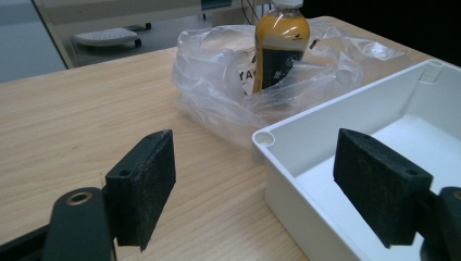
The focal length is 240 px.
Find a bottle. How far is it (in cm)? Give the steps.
Position in the image: (282, 34)
Endpoints: (255, 45), (304, 47)
Span in the image = √((304 - 255)² + (47 - 45)²) = 49 px
Physical span ≈ 5.1 cm
Depth = focal length × physical span / span in the image = 240 × 5.1 / 49 = 25.0 cm
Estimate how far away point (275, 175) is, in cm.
19.0
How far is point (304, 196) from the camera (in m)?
0.157
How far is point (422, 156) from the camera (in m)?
0.287
